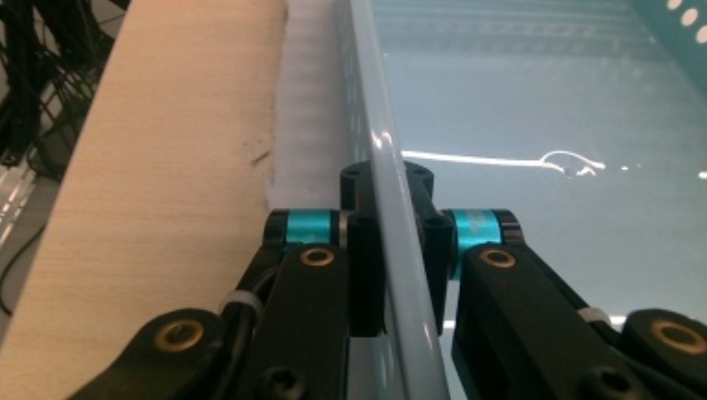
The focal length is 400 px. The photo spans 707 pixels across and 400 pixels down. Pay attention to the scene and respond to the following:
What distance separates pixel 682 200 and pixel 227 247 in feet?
0.70

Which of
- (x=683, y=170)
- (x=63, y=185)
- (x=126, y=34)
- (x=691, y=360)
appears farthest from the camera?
(x=126, y=34)

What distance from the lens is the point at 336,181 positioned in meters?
0.17

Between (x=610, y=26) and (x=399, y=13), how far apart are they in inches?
5.38

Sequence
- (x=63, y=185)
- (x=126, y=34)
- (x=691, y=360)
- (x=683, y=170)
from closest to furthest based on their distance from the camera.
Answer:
1. (x=691, y=360)
2. (x=63, y=185)
3. (x=683, y=170)
4. (x=126, y=34)

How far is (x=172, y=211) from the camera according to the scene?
0.18 meters

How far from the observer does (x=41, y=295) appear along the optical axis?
6.07 inches

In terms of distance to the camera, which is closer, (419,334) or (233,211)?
(419,334)

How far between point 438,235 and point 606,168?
162 millimetres

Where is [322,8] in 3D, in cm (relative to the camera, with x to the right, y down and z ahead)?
(-1.9, -11.4, 23.4)

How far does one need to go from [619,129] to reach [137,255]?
0.24m

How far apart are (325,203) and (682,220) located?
16.5 centimetres

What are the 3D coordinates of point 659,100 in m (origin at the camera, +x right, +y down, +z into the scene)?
(0.173, -0.056, 0.226)

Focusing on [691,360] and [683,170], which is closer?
[691,360]

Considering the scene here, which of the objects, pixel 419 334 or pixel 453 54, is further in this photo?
pixel 453 54

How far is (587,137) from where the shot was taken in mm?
210

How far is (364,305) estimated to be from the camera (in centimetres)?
8.5

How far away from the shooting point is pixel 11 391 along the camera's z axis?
0.451 ft

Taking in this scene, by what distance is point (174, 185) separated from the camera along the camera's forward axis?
183mm

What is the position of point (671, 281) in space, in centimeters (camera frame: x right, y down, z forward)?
(13.5, 3.4, 17.2)

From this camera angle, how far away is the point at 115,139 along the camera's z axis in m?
0.19

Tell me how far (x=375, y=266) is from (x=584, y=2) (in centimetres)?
27.7

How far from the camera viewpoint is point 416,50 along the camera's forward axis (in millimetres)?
232
